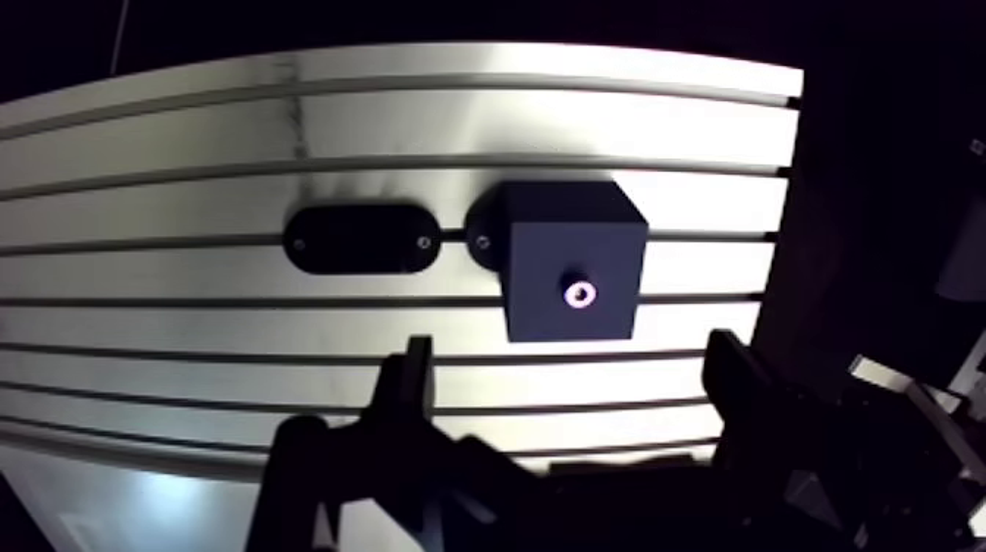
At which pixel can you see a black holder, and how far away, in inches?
x=360, y=240, 13.8 in
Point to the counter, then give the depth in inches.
x=175, y=134, 12.9 in
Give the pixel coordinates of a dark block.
x=565, y=244
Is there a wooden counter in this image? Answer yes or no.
No
